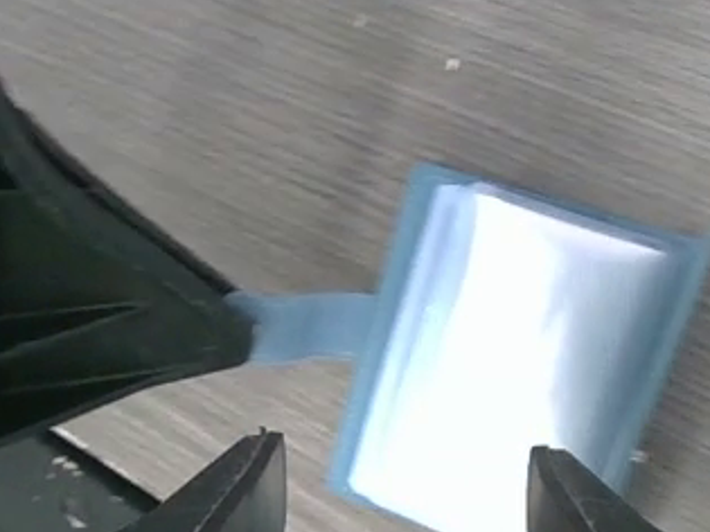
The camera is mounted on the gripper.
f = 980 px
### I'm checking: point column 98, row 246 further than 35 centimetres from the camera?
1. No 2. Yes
1. No

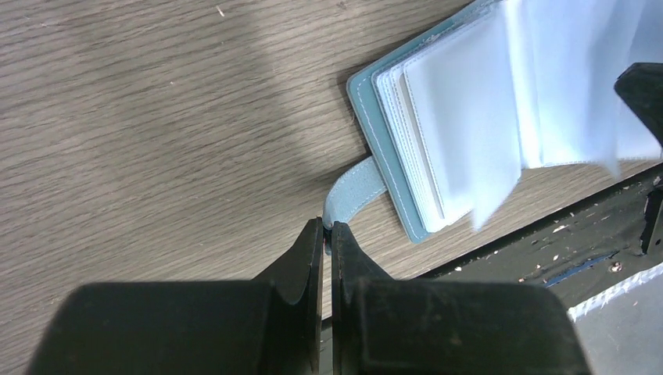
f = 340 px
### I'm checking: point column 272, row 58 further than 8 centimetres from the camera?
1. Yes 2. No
1. Yes

